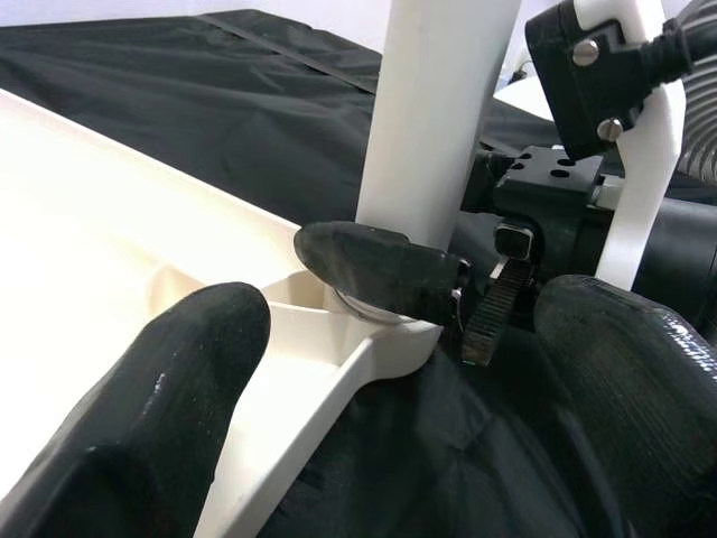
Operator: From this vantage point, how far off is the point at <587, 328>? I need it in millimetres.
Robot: Close to 80 mm.
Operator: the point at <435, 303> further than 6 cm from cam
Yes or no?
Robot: yes
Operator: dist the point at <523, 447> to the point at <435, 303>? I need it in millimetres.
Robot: About 87 mm.
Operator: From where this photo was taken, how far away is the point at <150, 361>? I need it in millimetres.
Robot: Its depth is about 65 mm.
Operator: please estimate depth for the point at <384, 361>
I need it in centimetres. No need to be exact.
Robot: Depth: 18 cm.
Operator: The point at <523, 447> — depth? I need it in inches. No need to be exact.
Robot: Around 7 in.
